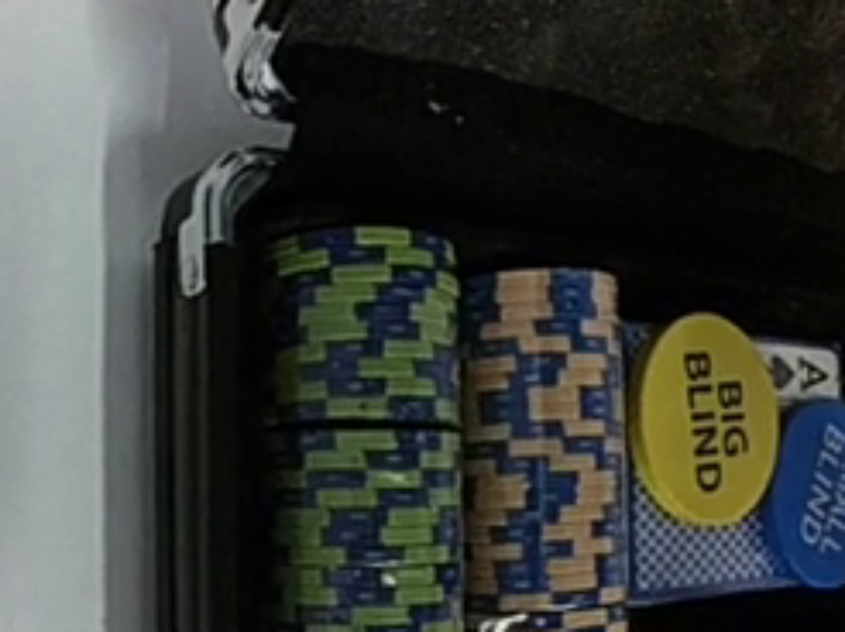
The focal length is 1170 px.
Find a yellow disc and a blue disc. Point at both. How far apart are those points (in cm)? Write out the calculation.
Yellow disc: at (705, 407), depth ≈ 26.1 cm
Blue disc: at (829, 486), depth ≈ 28.0 cm
Offset across the image ≈ 4.8 cm
Depth offset = 28.0 - 26.1 = 1.9 cm
Distance = sqrt(offset across the image^2 + depth offset^2) = sqrt(4.8^2 + 1.9^2) = 5.2 cm
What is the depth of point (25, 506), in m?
0.218
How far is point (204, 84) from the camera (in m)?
0.245
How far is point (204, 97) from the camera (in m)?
0.245
